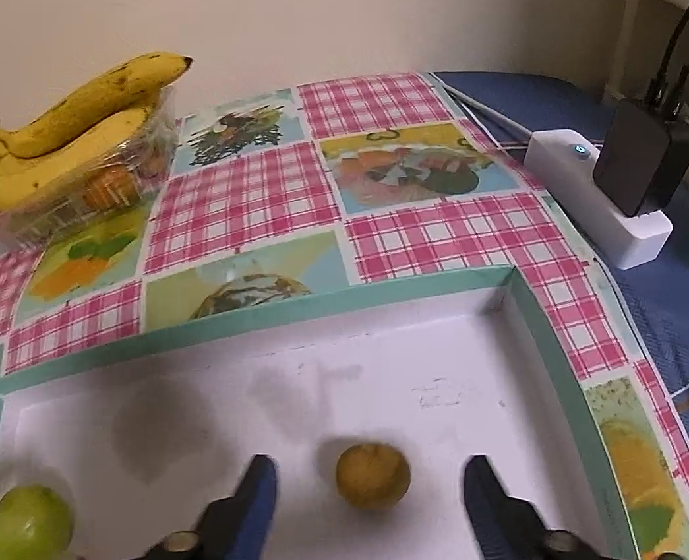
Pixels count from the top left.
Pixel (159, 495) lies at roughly 6 inches from the camera.
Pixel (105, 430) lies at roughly 6 inches from the camera.
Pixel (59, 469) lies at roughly 6 inches from the camera.
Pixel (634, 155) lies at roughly 7 inches from the camera.
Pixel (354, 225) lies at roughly 9 inches from the camera.
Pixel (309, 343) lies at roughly 7 inches from the camera.
